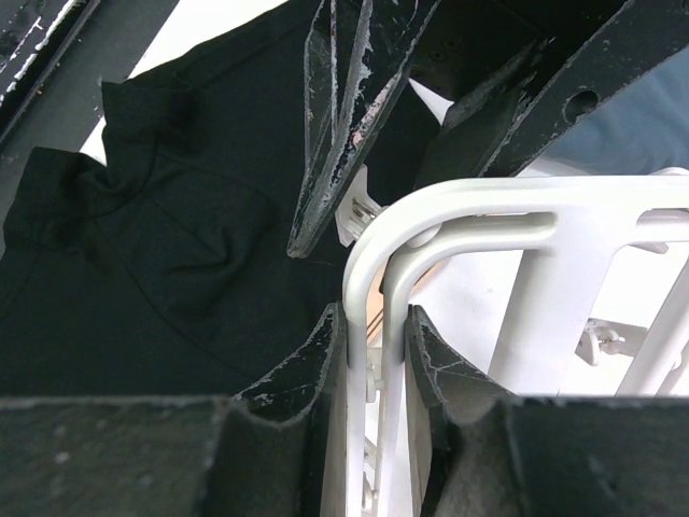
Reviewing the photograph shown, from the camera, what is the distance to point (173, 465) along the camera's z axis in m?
0.033

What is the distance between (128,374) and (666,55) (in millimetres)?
303

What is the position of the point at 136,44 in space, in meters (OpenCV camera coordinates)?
(-0.134, -0.139, 0.313)

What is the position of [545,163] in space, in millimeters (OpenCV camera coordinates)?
(155, -73, 346)

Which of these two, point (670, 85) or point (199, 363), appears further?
point (670, 85)

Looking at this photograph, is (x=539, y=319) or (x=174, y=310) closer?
(x=539, y=319)

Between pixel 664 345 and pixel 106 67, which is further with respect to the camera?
pixel 106 67

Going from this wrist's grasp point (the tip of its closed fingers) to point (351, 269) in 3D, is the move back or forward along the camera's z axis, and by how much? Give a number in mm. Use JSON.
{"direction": "back", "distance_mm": 23}

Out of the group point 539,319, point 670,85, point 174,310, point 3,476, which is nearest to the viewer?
point 3,476

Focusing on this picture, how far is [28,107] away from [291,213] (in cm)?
17.4

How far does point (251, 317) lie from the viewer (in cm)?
30.5

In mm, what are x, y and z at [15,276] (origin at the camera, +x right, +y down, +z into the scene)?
(-189, 10, 284)

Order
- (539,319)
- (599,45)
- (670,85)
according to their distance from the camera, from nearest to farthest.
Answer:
1. (599,45)
2. (539,319)
3. (670,85)

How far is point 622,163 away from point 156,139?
1.052 feet

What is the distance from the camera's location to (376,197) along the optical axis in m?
0.321

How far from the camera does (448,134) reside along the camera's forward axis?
5.86 inches

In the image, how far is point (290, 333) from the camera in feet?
1.015

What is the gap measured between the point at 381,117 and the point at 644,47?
0.209 ft

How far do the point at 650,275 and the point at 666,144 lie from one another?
0.107 m

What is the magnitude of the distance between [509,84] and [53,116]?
293 millimetres

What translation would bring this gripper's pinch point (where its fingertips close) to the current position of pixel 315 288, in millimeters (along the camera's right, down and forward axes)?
(-29, 2, 163)

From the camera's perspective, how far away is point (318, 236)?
0.140 m

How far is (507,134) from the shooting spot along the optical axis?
0.121m

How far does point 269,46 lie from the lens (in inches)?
12.20

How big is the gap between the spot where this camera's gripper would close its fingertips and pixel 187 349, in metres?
0.187

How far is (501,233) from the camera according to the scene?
121mm

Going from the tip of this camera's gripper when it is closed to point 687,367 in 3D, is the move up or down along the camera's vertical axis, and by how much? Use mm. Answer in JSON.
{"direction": "down", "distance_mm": 22}
